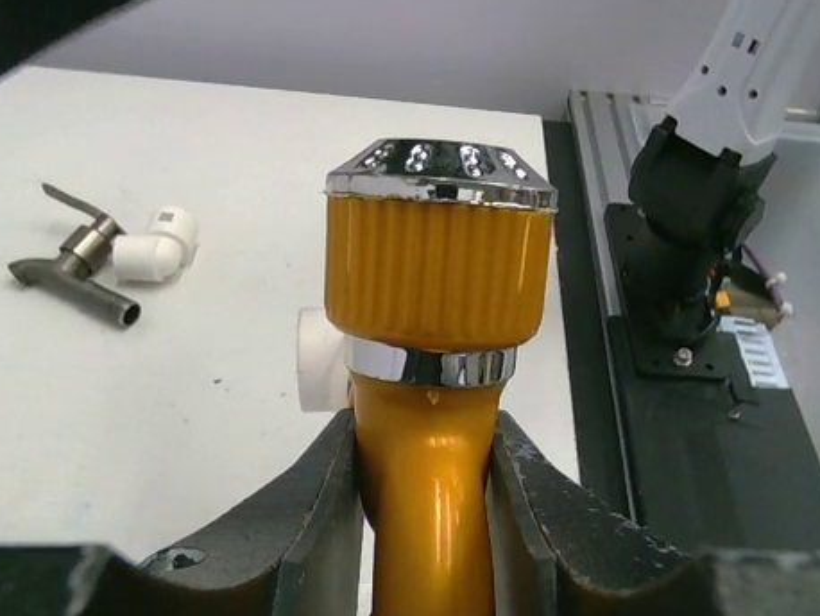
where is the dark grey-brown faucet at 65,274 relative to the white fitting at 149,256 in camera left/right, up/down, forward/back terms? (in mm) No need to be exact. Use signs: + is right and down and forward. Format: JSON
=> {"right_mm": -59, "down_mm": 14, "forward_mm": -8}
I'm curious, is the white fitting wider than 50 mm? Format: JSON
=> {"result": false}
